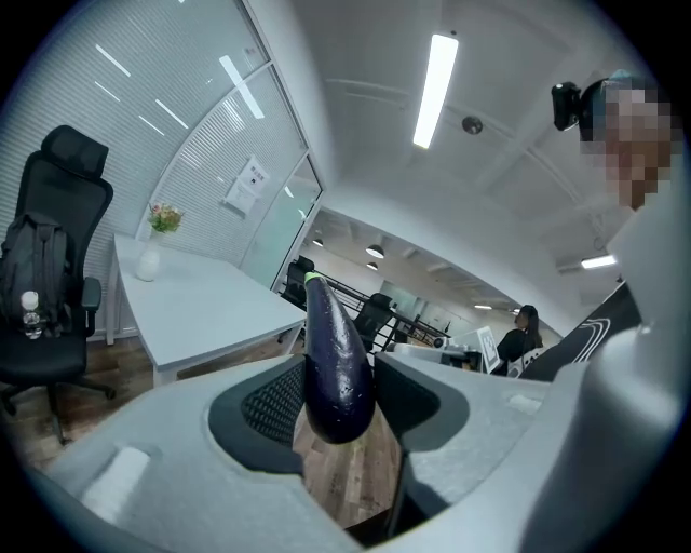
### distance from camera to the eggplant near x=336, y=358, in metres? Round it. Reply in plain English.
The range from the camera to the eggplant near x=336, y=358 is 0.09 m.

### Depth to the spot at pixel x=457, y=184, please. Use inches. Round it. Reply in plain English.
The range from the camera to the spot at pixel x=457, y=184 is 101 in.

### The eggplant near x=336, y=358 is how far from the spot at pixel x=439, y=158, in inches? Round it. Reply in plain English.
Going straight from the spot at pixel x=439, y=158 to the eggplant near x=336, y=358 covers 134 in.

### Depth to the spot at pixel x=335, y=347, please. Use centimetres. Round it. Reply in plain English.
The z-distance from the camera to the spot at pixel x=335, y=347 is 9 cm.

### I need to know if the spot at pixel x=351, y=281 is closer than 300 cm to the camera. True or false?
False.

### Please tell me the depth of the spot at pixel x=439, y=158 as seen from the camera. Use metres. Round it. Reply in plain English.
From the viewpoint of this photo, the spot at pixel x=439, y=158 is 2.23 m away.

